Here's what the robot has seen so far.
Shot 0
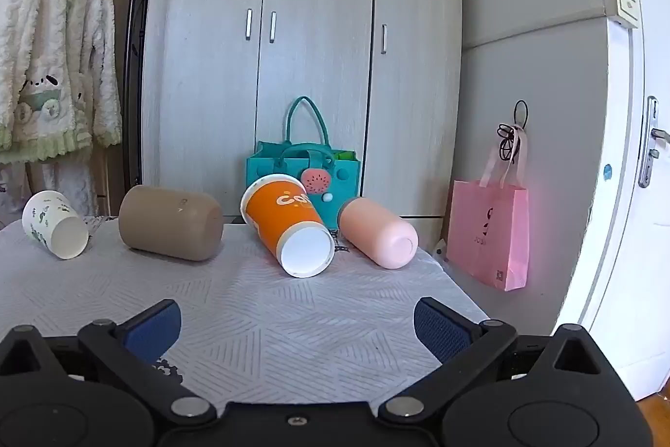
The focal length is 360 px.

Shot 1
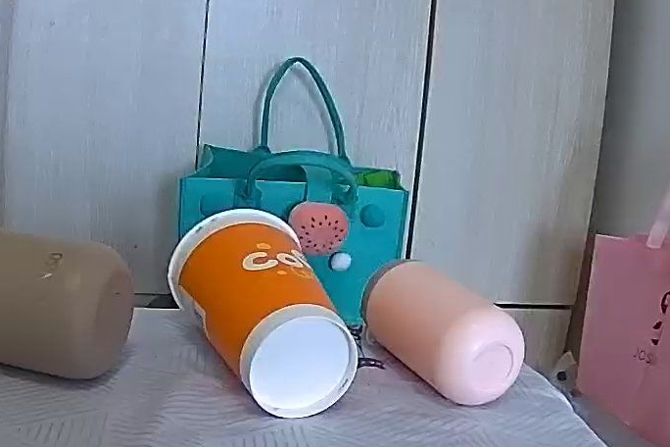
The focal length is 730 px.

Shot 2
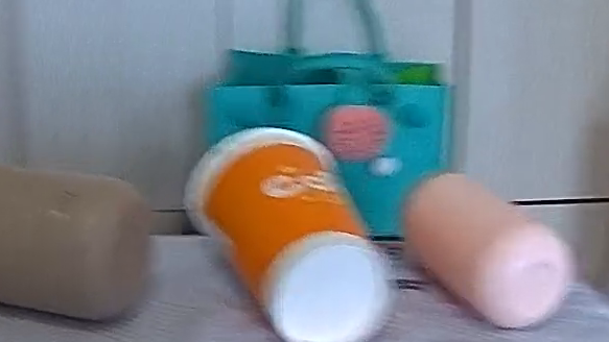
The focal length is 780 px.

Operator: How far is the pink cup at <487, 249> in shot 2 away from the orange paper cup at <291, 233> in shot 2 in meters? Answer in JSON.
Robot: {"estimate_m": 0.102}
